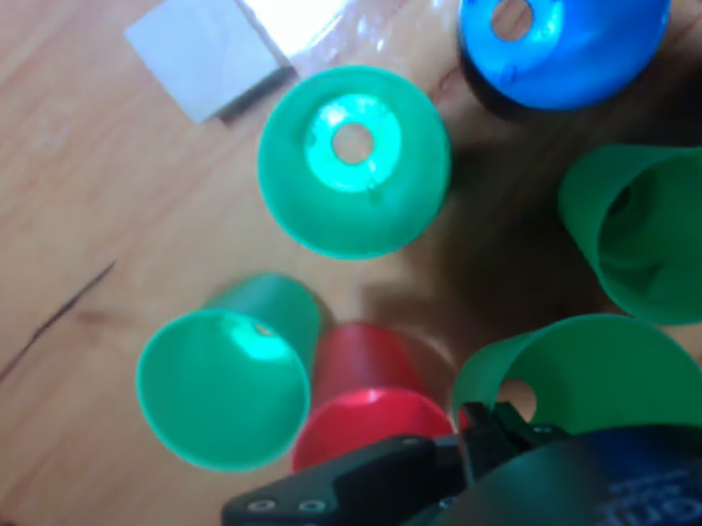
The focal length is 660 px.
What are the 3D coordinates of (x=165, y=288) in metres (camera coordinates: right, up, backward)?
(-0.104, -0.014, -0.376)

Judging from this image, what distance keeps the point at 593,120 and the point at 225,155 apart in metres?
0.194

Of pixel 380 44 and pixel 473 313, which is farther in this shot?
pixel 473 313

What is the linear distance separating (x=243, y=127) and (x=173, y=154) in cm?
4.0

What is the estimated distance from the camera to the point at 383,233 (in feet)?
0.955

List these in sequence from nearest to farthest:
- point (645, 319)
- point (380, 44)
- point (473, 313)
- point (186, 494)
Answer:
1. point (645, 319)
2. point (380, 44)
3. point (473, 313)
4. point (186, 494)

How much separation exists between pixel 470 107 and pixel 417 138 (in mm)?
51

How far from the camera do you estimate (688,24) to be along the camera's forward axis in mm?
329

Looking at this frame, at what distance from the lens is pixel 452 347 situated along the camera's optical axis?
38.4cm

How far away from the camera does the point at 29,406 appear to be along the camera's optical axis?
401 millimetres

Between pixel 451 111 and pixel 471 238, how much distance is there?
0.070 meters

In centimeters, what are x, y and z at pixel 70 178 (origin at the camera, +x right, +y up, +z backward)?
(-14.8, 4.5, -35.8)

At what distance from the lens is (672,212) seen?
33.3cm

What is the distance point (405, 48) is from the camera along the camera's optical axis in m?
0.335

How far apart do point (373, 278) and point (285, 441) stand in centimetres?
11.0

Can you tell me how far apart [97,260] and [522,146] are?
0.787 feet

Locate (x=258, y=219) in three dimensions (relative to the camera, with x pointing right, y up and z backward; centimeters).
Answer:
(-5.1, 2.4, -36.3)

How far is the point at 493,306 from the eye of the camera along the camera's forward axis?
1.232 feet

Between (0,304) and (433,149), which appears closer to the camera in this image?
(433,149)

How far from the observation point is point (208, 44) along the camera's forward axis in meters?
0.287

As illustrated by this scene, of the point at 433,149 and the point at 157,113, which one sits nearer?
the point at 433,149

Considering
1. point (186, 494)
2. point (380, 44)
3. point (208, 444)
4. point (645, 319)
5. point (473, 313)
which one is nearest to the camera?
point (645, 319)

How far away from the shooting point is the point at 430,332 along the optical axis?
15.01 inches
